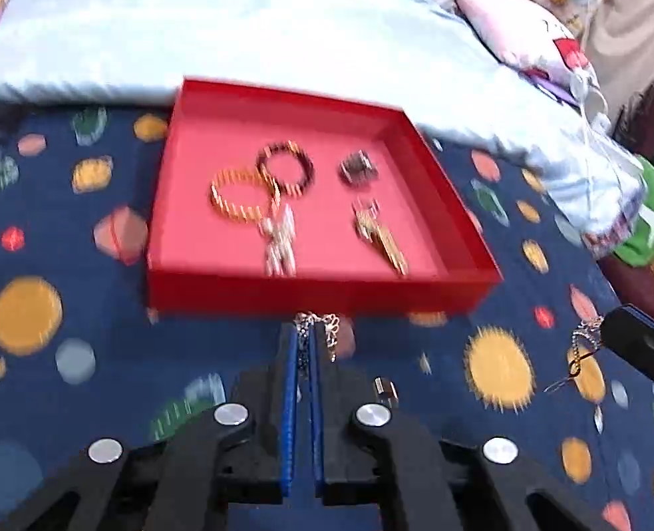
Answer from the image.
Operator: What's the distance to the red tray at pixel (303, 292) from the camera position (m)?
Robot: About 0.249m.
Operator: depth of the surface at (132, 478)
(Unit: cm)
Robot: About 6.5cm.
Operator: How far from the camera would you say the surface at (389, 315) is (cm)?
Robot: About 29.6cm.
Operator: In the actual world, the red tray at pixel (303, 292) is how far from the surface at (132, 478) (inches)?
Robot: About 7.3in.
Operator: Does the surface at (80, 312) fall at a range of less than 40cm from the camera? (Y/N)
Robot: Y.
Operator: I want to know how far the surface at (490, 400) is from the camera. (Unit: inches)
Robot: About 10.8in.
